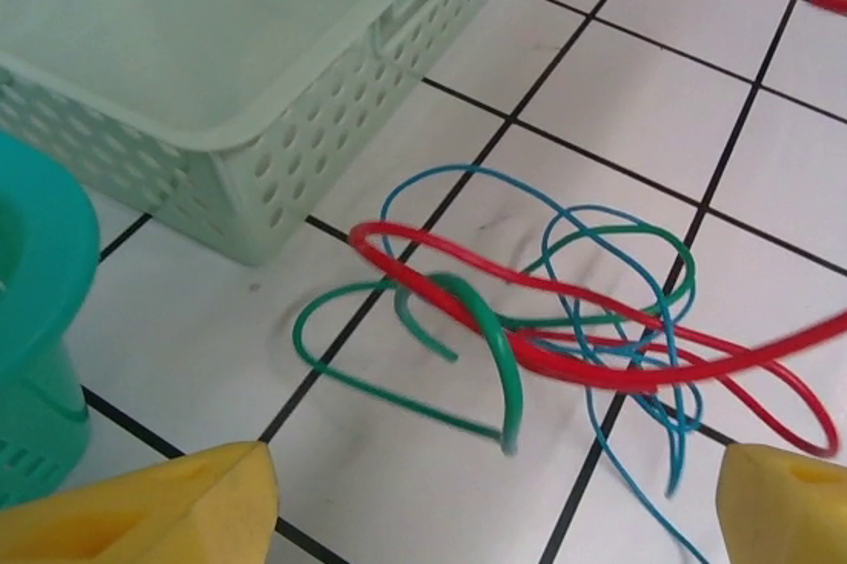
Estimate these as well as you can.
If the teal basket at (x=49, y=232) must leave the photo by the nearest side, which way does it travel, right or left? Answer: left
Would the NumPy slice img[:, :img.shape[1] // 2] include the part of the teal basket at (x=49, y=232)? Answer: yes
